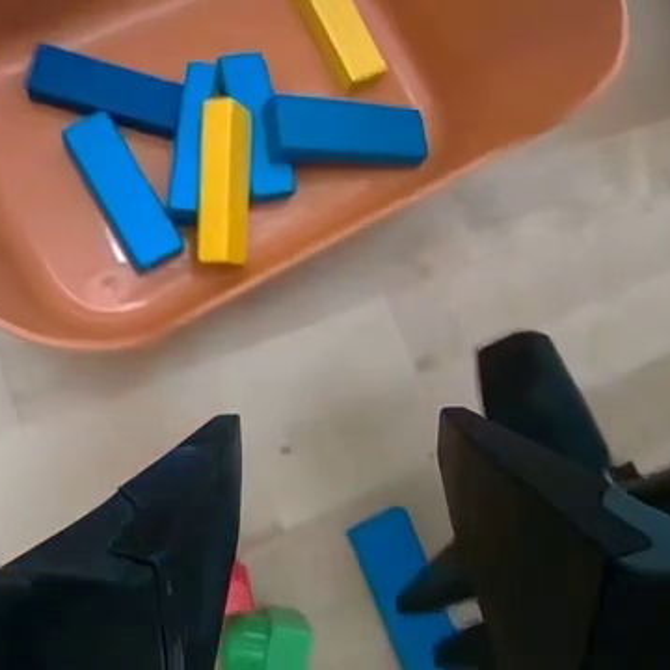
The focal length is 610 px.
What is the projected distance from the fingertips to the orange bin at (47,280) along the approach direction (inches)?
Around 6.9 inches forward.
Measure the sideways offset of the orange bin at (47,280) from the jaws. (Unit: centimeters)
For the orange bin at (47,280): 11.7 centimeters to the left.
